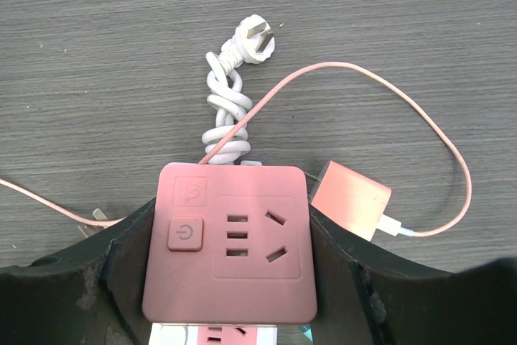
> So how far away from us is the pink cube-shaped plastic socket adapter at (229, 272) in this picture? (in cm) Answer in JSON.
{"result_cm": 10.8}
> Can I get the width of the pink cube-shaped plastic socket adapter at (229, 272)? (in cm) Answer in JSON.
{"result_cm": 5.8}
